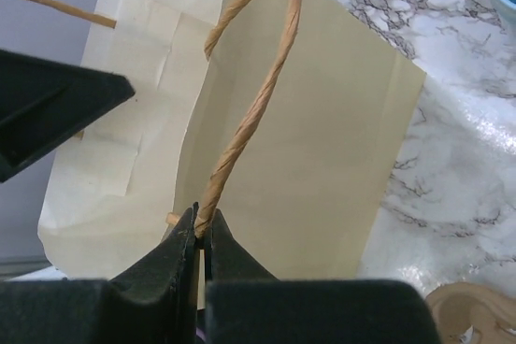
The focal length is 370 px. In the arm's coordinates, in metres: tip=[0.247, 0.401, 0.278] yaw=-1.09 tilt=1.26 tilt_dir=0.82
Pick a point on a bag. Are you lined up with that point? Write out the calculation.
Bag: pixel (298, 203)
Spot straight below the gripper: (420, 236)
Gap right in the picture ≈ -0.043 m
Gap up in the picture ≈ 0.023 m
Picture right, in the arm's axes = (cos(yaw), sin(yaw)) = (cos(-1.09), sin(-1.09)) = (0.462, -0.887)
Picture up, in the arm's axes = (-sin(yaw), cos(yaw)) = (0.887, 0.462)
Move = gap right × picture right + gap up × picture up = -0.043 × (0.462, -0.887) + 0.023 × (0.887, 0.462) = (0.001, 0.049) m
Goal = tip + move = (0.247, 0.401) + (0.001, 0.049) = (0.248, 0.450) m
Distance to move = √(0.001² + 0.049²) = 0.049 m
Lined up (within 0.02 m)? 0.049 ≥ 0.02, so no
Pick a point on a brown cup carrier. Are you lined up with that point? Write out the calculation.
Brown cup carrier: pixel (475, 317)
Spot straight below the gripper: (420, 236)
Gap right in the picture ≈ 0.032 m
Gap up in the picture ≈ -0.065 m
Picture right, in the arm's axes = (cos(yaw), sin(yaw)) = (cos(-1.09), sin(-1.09)) = (0.462, -0.887)
Picture up, in the arm's axes = (-sin(yaw), cos(yaw)) = (0.887, 0.462)
Move = gap right × picture right + gap up × picture up = 0.032 × (0.462, -0.887) + (-0.065) × (0.887, 0.462) = (-0.043, -0.058) m
Goal = tip + move = (0.247, 0.401) + (-0.043, -0.058) = (0.204, 0.343) m
Distance to move = √((-0.043)² + (-0.058)²) = 0.072 m
Lined up (within 0.02 m)? 0.072 ≥ 0.02, so no
